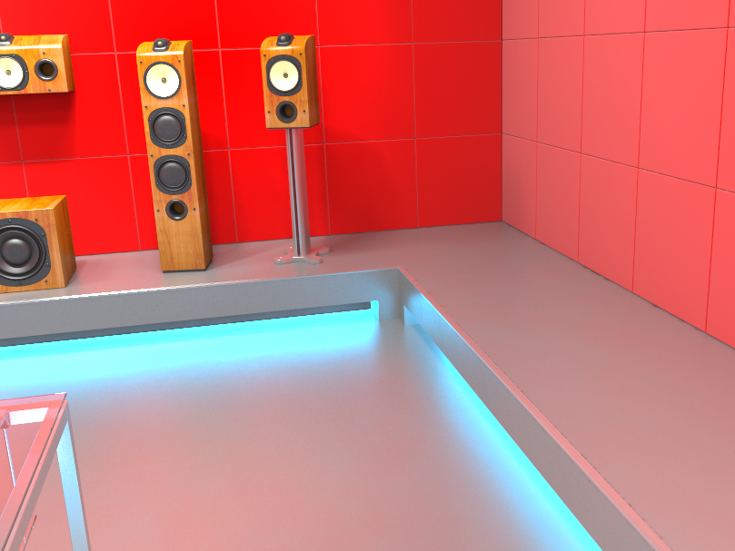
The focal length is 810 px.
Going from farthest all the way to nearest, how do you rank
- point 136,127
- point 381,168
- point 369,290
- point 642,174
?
point 381,168, point 136,127, point 369,290, point 642,174

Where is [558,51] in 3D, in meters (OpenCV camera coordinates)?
(0.87, -1.03, 3.65)

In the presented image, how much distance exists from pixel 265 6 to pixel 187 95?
2.58ft

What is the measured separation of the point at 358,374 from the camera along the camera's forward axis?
10.4 feet

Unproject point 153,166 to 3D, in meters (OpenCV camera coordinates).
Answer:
(-0.96, -0.49, 3.67)

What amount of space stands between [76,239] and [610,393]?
9.64 ft

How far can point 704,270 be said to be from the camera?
8.80 feet

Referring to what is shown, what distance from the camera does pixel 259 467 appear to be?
2.49 m

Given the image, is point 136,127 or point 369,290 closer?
point 369,290

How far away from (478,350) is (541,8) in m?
1.95

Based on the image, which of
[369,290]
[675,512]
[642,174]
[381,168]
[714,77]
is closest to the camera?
[675,512]

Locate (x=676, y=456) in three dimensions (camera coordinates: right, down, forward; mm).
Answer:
(746, 437, 1919)

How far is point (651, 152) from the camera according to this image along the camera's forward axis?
9.65ft

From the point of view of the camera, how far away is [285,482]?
239 cm

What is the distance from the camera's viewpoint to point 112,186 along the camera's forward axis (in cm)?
415

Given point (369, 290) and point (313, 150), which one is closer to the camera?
point (369, 290)

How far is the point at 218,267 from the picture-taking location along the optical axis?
387cm

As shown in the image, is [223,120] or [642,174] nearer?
[642,174]

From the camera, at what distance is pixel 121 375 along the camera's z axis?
3.27 metres

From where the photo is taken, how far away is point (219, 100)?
4.14 meters

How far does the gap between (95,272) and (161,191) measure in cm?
53

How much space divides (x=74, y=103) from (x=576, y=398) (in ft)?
9.64

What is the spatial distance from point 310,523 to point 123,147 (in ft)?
8.45
